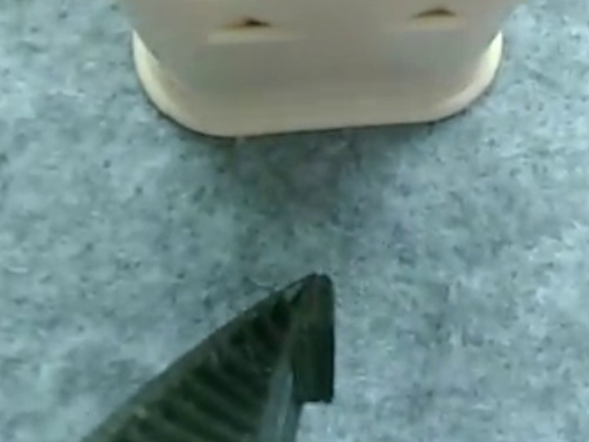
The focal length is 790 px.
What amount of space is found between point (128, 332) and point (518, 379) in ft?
0.239

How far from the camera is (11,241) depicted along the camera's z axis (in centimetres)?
15.4

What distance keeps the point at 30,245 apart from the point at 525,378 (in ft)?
0.313

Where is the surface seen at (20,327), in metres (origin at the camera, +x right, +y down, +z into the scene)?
(-0.049, 0.019, 0.152)

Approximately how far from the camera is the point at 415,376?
150mm

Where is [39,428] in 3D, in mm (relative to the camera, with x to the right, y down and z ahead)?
(-44, 36, 150)

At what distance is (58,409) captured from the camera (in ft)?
0.492

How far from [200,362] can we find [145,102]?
0.068 m

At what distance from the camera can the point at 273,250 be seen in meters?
0.153

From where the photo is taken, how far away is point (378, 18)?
4.39 inches

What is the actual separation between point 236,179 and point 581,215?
6.9 centimetres

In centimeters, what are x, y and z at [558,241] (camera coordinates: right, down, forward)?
(5.2, 0.4, 15.2)

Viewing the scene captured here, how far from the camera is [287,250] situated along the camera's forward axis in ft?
0.501

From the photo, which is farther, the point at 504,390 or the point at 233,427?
the point at 504,390

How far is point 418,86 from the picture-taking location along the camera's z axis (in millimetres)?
144

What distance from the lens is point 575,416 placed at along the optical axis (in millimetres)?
148

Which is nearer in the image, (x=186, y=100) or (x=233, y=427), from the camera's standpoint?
(x=233, y=427)

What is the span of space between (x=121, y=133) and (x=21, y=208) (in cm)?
2.2

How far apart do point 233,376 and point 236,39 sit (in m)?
0.045

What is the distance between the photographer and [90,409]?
0.150m
